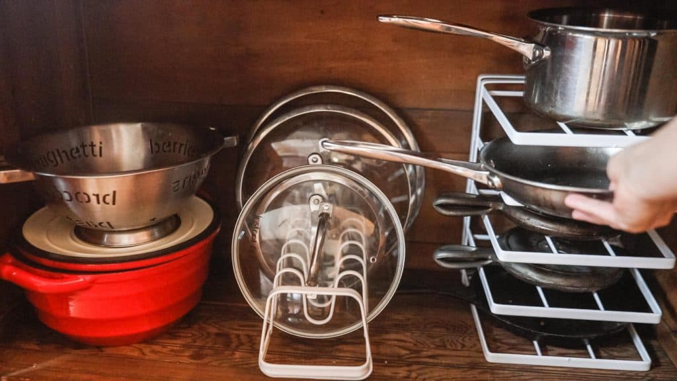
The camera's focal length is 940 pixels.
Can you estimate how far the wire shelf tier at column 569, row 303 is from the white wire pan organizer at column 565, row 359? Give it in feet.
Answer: 0.2 ft
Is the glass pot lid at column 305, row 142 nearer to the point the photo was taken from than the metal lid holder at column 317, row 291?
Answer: No
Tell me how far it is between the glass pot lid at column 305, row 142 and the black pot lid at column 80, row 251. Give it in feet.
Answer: 1.1 ft
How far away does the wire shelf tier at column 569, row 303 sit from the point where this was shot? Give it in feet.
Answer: 3.9 ft
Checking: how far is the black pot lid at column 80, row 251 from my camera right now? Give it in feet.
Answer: 3.8 ft
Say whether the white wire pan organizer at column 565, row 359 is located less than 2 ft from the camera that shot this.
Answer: No
